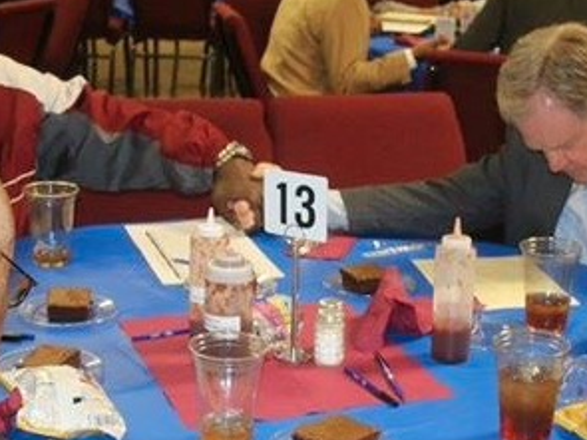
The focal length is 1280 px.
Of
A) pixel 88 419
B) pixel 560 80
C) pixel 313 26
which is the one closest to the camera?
pixel 88 419

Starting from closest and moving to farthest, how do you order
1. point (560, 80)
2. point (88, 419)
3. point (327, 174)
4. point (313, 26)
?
point (88, 419) → point (560, 80) → point (327, 174) → point (313, 26)

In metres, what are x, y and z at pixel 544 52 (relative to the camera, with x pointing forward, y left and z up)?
(2.75, -0.54, 0.36)

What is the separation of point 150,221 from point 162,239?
1.32 feet

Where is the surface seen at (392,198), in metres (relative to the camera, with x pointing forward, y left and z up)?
(2.98, -0.23, 0.05)

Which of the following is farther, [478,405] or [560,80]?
[560,80]

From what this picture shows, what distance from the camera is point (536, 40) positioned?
9.18 ft

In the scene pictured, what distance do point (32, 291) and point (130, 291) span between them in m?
0.19

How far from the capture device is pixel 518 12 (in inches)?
222

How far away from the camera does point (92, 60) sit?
32.2 ft

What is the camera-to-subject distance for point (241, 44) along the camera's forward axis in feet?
18.7

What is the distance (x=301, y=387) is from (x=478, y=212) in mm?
1102

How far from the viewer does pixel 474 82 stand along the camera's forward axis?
16.5 feet

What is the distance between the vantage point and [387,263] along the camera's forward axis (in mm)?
2750

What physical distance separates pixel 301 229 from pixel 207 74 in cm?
751

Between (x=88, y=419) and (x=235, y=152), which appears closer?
(x=88, y=419)

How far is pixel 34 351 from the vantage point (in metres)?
2.10

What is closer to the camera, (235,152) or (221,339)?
(221,339)

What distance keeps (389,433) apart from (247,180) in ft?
3.95

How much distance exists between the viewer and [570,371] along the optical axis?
7.04 feet

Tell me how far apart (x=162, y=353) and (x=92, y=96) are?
1.22 m

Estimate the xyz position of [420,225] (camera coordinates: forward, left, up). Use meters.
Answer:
(2.99, -0.30, -0.01)

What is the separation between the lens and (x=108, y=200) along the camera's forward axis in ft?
11.0
